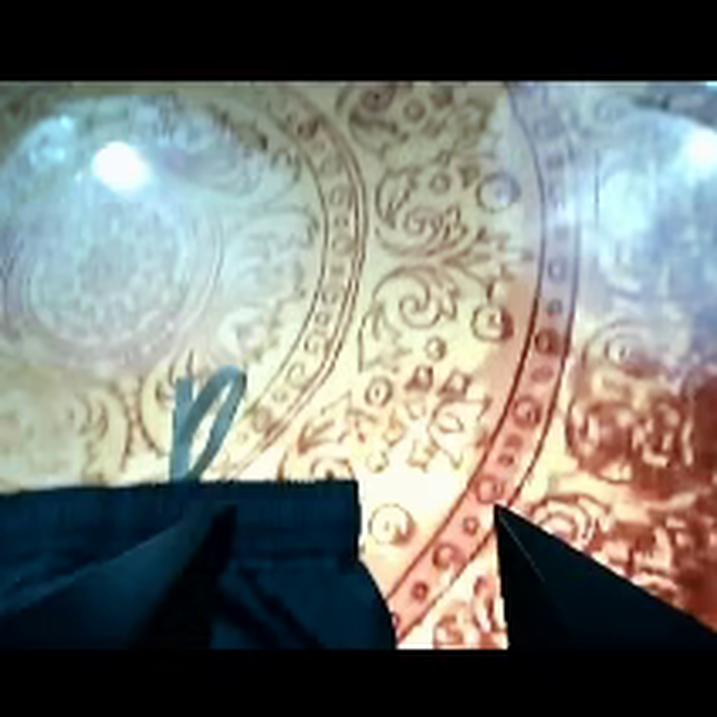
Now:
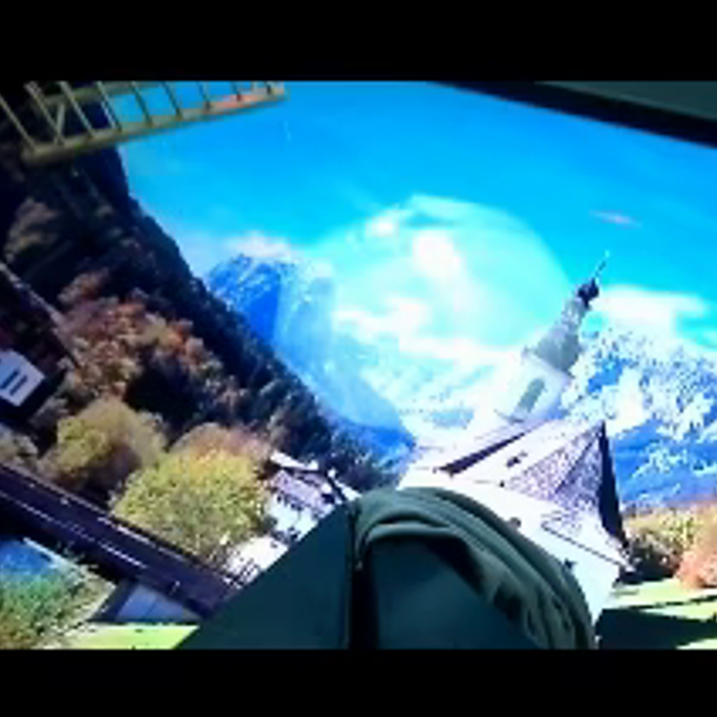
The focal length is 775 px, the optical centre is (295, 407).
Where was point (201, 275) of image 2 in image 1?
out of view
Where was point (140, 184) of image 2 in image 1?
out of view
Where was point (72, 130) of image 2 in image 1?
out of view
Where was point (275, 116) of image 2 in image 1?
out of view
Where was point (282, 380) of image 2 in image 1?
out of view
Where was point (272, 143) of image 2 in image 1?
out of view
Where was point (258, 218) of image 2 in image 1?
out of view
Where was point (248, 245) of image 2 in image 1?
out of view
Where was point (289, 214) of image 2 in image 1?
out of view
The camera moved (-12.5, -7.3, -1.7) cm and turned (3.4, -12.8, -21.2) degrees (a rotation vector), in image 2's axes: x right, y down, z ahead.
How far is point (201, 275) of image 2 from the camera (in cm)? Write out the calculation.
Same point in image 1: out of view, so can't triangulate
Depth by eye ≈ 79.7 cm
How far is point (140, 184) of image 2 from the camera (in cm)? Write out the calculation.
Same point in image 1: out of view, so can't triangulate
Depth by eye ≈ 89.1 cm
